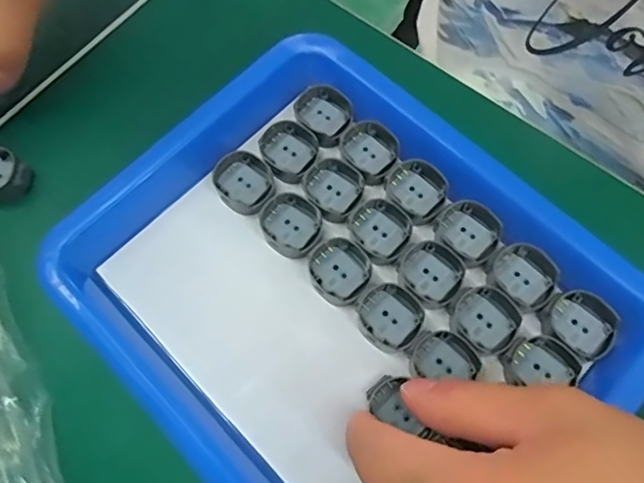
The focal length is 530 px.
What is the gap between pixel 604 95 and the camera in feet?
0.806

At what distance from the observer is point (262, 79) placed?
25.3 centimetres

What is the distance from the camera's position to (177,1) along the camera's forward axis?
0.313 meters

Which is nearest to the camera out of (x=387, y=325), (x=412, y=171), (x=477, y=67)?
(x=387, y=325)

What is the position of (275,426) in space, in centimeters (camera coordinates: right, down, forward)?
(-2.0, 8.0, 22.8)

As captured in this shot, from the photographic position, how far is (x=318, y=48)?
0.254 meters

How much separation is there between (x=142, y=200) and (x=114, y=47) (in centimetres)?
11.4

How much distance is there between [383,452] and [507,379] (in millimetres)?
76

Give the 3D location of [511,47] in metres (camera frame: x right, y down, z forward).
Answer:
(0.097, -0.099, 0.268)

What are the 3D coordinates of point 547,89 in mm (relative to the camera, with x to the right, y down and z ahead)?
(116, -78, 269)

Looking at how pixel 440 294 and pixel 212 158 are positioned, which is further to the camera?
pixel 212 158

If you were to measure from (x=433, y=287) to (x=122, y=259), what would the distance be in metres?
0.143

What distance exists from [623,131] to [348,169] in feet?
0.427

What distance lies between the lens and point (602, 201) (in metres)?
0.301

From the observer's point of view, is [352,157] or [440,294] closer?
[440,294]

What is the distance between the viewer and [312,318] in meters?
0.238

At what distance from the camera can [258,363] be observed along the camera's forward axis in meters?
0.238

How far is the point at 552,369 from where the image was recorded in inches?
8.41

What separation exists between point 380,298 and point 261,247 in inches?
2.38

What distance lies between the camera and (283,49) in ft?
0.838

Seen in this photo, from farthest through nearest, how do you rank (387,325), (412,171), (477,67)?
(477,67) → (412,171) → (387,325)

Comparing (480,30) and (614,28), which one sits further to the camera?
(480,30)

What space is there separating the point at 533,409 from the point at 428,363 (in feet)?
0.200
